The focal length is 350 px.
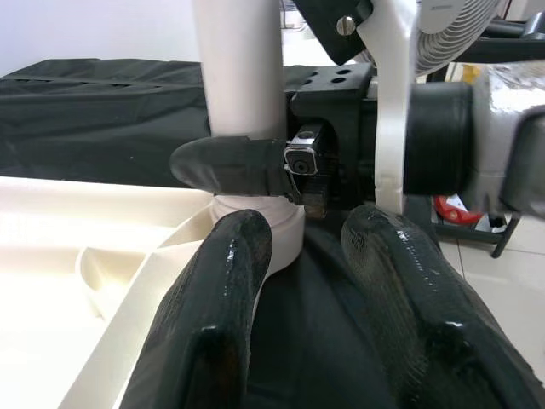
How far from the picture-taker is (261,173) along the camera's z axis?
13.8 centimetres

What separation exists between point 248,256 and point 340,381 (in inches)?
4.11

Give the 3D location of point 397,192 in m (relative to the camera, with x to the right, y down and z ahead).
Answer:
(0.042, -0.003, 0.119)

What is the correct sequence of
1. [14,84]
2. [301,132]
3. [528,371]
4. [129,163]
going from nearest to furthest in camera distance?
[528,371] < [301,132] < [129,163] < [14,84]

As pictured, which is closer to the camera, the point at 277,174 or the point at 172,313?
the point at 172,313

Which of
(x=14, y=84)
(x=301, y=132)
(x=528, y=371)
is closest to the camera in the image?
(x=528, y=371)

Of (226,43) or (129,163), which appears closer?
(226,43)

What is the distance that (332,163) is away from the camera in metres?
0.136

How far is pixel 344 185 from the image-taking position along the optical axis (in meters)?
0.139

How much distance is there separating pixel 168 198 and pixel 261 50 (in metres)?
0.102

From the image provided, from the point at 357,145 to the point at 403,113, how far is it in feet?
0.070

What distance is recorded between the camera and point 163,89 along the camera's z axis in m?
0.467

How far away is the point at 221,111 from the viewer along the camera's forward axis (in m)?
0.149

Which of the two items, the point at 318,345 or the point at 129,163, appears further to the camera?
the point at 129,163

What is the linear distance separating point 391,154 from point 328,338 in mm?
97

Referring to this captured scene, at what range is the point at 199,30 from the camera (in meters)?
0.139

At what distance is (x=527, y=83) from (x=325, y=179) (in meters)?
0.070

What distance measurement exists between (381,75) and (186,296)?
0.290 ft

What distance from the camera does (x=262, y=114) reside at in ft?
0.487

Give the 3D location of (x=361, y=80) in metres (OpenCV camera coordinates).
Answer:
(0.032, -0.045, 0.129)

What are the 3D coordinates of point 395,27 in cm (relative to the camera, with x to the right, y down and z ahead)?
(3.5, -5.0, 10.1)

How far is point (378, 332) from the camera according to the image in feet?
0.243

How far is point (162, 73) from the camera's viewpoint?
52.6 centimetres
